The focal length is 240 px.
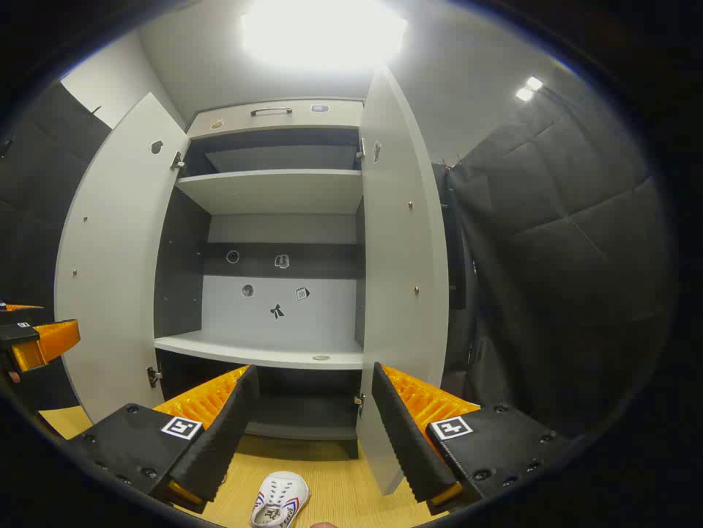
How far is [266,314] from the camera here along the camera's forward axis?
2.168ft

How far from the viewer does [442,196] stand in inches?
43.89

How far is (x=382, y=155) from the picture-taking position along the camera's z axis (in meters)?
0.322

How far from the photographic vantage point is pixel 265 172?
1.539 ft

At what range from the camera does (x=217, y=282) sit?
2.136 ft

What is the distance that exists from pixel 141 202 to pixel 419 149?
499 millimetres

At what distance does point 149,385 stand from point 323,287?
22.52 inches

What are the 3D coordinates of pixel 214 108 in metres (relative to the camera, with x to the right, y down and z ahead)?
(-0.395, -0.560, 0.474)

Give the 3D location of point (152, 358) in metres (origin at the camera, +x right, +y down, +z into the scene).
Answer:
(-0.422, 0.237, 0.329)

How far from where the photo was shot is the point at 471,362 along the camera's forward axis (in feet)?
2.863

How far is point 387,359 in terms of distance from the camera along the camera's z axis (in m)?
0.269

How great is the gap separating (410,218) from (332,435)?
18.15 inches

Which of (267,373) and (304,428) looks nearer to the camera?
(304,428)

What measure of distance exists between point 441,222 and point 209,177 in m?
0.517

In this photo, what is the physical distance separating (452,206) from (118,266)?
1306mm

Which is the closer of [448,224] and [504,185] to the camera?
[504,185]

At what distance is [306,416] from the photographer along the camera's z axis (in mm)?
420

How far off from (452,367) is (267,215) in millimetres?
1030

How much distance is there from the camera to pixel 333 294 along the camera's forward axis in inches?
27.67

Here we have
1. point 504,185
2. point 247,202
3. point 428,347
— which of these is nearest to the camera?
point 428,347

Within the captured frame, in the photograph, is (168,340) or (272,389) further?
(272,389)

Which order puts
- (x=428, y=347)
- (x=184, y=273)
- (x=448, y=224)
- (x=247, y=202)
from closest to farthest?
(x=428, y=347) < (x=184, y=273) < (x=247, y=202) < (x=448, y=224)

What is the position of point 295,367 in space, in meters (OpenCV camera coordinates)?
(-0.100, 0.222, 0.391)
